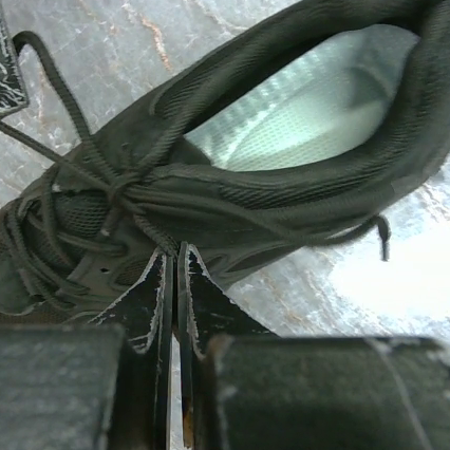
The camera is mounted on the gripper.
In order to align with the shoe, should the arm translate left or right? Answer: Right.
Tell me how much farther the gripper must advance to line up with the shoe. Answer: About 0.054 m.
